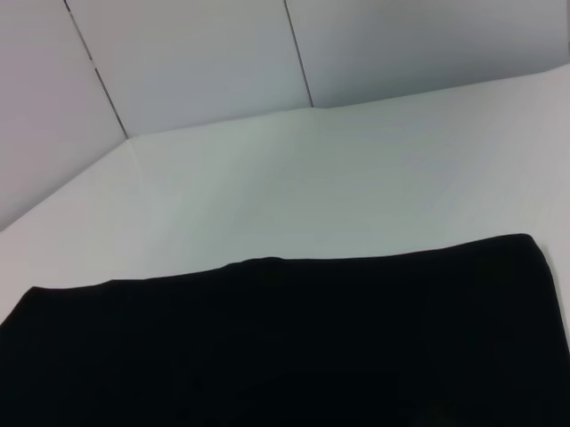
Looking through the camera, the spot at [492, 240] is about 436 millimetres away.
distance from the spot at [37, 201] to the spot at [161, 368] is roughly 603 millimetres
Of the spot at [161, 368] and the spot at [403, 218], the more remote from the camera is the spot at [403, 218].
Along the camera's viewing axis, the spot at [277, 366] is 384 millimetres out.
The distance separating the spot at [403, 218] and the spot at [505, 163] is roughly 129 millimetres.
Comparing the spot at [37, 201] and the spot at [514, 196], the more distant object is the spot at [37, 201].
Along the camera's viewing axis, the spot at [505, 163] is 556 millimetres out.
The actual distance between the spot at [492, 240] and the spot at [277, 366] is close to 200 millimetres.
